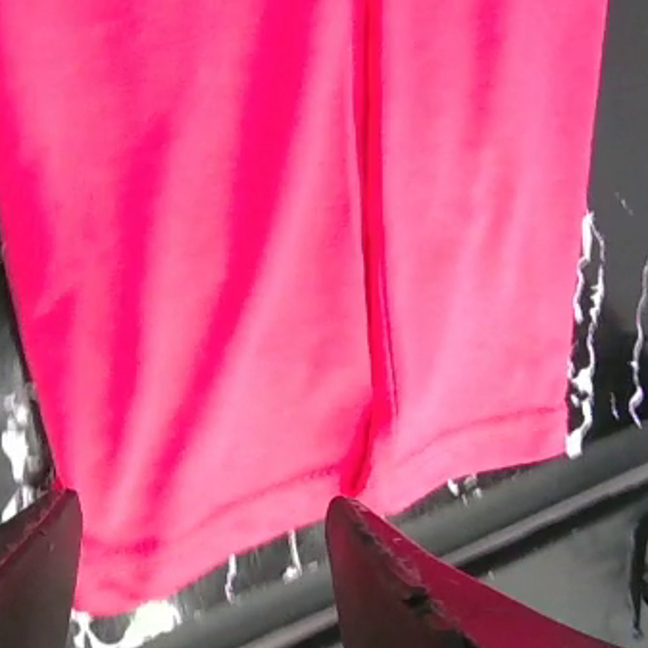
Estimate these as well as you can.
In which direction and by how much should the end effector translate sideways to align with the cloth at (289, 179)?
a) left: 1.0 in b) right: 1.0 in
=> b
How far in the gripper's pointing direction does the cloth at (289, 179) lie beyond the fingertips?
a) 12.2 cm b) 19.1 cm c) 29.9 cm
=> a
